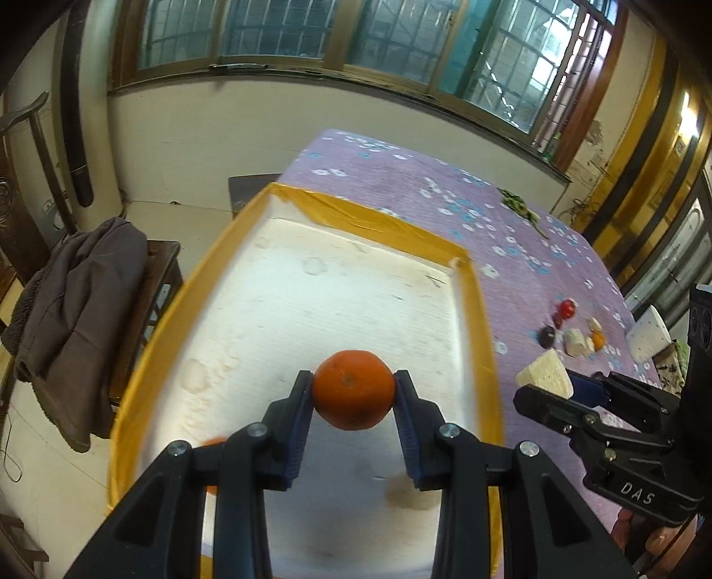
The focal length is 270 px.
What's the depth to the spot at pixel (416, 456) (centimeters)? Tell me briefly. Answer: Relative to the camera, the spot at pixel (416, 456) sits at a depth of 7.2 cm.
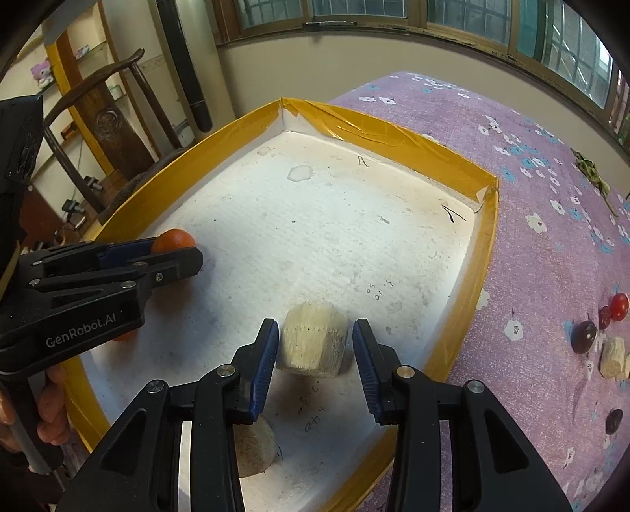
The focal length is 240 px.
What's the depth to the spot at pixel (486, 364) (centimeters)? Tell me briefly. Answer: Relative to the camera, the spot at pixel (486, 364) sits at a depth of 11.2 cm.
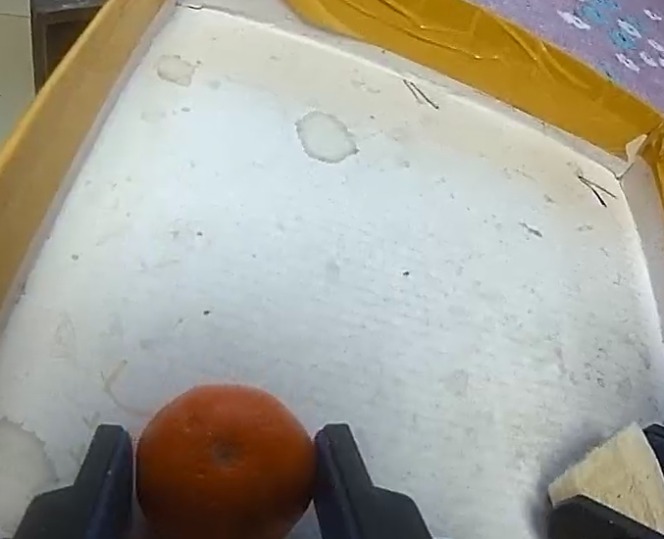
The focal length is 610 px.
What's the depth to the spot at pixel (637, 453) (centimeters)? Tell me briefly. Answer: Relative to the camera, the spot at pixel (637, 453) sits at a depth of 14.2 cm.
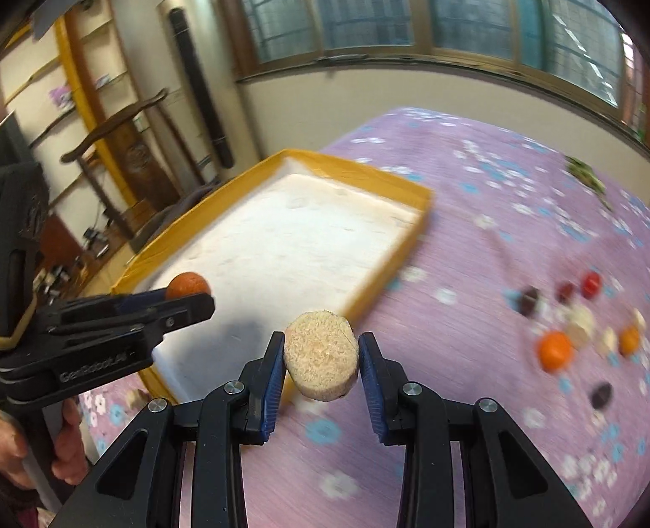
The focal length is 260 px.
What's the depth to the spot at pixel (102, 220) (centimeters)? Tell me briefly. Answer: Relative to the camera, the spot at pixel (102, 220) sits at a depth of 133.2 cm.
